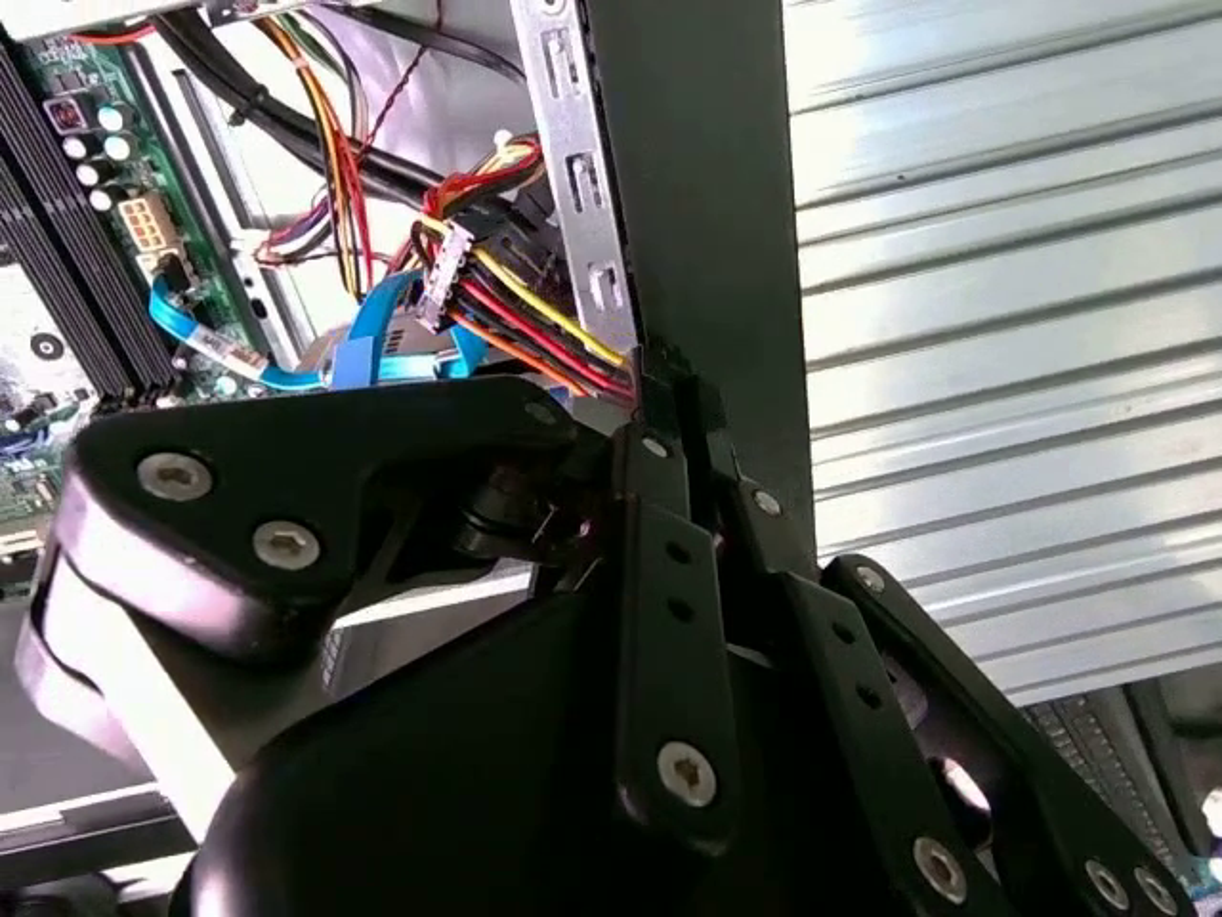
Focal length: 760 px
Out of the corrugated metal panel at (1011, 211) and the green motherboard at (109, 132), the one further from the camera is the corrugated metal panel.
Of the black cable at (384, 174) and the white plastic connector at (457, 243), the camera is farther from the black cable.
